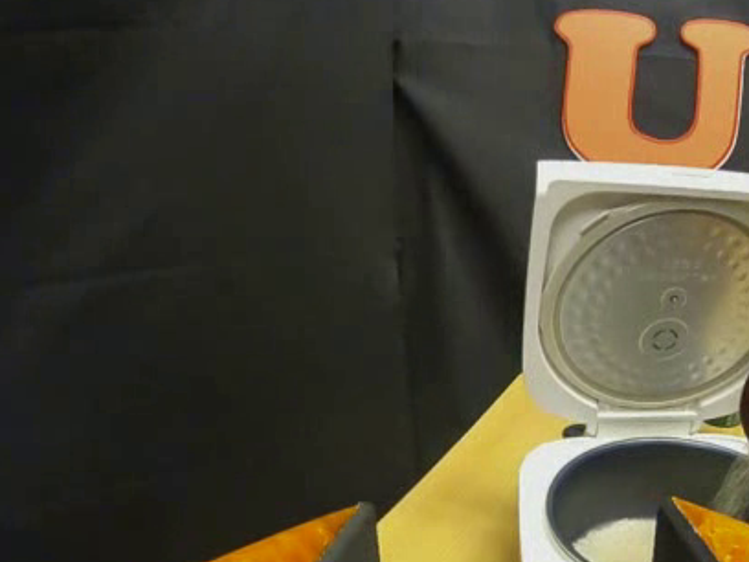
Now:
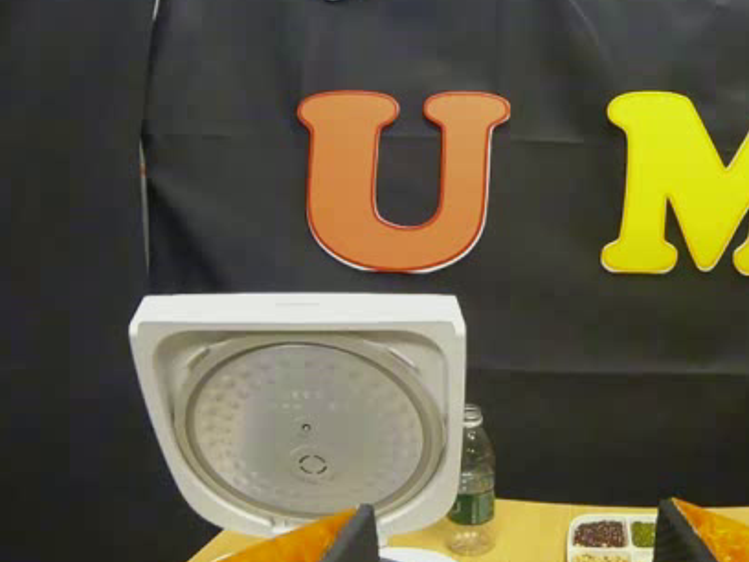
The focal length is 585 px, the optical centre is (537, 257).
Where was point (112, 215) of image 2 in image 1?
[365, 113]
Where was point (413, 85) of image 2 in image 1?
[669, 10]
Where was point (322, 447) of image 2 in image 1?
[680, 321]
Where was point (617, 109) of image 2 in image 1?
out of view
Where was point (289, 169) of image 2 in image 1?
[544, 80]
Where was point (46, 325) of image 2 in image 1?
[285, 221]
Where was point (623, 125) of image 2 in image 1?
out of view
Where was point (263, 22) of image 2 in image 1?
out of view
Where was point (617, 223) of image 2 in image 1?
out of view
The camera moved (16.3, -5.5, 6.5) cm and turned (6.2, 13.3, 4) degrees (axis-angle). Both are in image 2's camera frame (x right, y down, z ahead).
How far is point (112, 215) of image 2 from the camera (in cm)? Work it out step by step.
Same point in image 1: (365, 113)
Lens distortion: too large to triangulate
Estimated depth ~ 70.1 cm
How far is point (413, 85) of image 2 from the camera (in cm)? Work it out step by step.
Same point in image 1: (669, 10)
Lens distortion: too large to triangulate
Estimated depth ~ 80.0 cm
